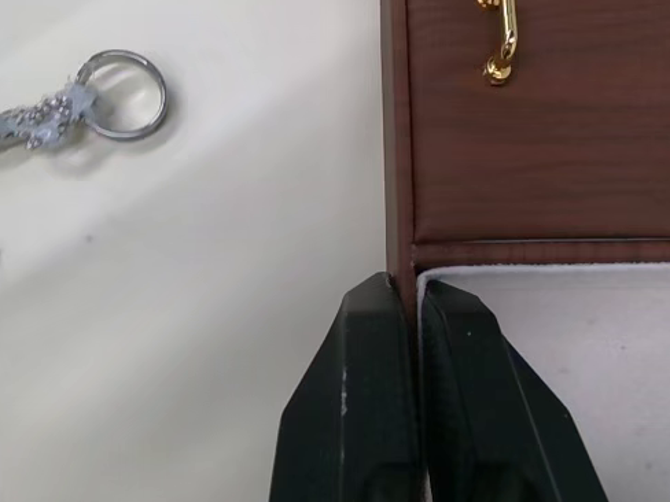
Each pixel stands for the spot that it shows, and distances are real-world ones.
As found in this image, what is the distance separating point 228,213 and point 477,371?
8.1 cm

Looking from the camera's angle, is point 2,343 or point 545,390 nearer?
point 545,390

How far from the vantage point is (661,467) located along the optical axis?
9.6 centimetres

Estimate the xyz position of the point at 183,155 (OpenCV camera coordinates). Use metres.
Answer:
(-0.038, -0.024, 0.134)

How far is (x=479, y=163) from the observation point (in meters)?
0.094

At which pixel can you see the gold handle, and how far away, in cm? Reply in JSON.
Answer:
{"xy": [508, 17], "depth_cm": 9.5}

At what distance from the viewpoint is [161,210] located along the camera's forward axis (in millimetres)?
131

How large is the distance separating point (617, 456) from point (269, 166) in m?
0.097

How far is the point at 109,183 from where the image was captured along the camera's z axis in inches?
5.21

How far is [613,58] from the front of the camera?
9.9cm

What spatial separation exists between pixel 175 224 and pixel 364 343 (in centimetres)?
7.5

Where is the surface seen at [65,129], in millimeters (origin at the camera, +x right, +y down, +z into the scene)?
(-64, -29, 130)

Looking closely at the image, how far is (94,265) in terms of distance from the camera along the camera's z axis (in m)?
0.128

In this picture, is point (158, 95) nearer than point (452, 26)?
No

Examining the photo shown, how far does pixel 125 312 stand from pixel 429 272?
0.075 m

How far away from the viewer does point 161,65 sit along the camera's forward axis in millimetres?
139

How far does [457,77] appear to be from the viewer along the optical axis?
9.9 cm
